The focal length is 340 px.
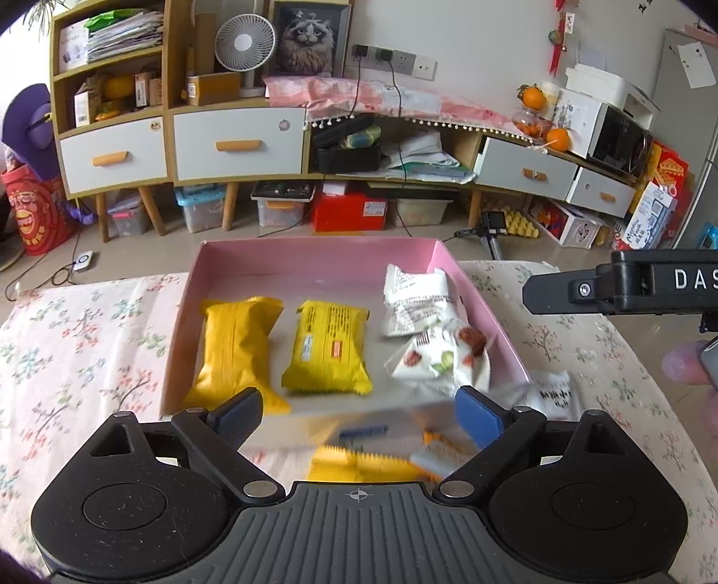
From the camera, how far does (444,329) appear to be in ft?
0.764

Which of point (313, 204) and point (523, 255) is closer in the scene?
point (313, 204)

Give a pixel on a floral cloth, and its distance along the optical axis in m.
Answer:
(89, 340), 0.242 m

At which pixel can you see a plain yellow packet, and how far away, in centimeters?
[236,343], 21.2 centimeters

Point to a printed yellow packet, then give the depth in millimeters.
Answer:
(330, 352), 243 millimeters

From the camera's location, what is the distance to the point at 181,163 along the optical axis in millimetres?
769

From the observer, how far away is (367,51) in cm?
87.2

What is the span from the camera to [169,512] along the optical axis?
0.154 feet

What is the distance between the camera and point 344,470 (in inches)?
6.66

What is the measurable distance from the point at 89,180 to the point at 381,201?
932 mm

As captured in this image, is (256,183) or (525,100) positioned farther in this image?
(525,100)

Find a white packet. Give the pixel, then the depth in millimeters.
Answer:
(418,306), 281 millimeters

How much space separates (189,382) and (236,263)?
0.143m

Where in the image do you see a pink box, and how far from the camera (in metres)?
(313,254), 0.335 metres

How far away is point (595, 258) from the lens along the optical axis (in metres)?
1.271

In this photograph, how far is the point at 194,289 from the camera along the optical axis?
26.1 cm

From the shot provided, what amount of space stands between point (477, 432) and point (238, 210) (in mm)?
1071

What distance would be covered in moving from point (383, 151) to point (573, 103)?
873mm

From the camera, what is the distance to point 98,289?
0.288 m

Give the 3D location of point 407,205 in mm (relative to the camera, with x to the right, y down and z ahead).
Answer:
(157, -347, 1065)

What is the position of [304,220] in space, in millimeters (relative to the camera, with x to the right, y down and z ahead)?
(-183, -293, 1059)
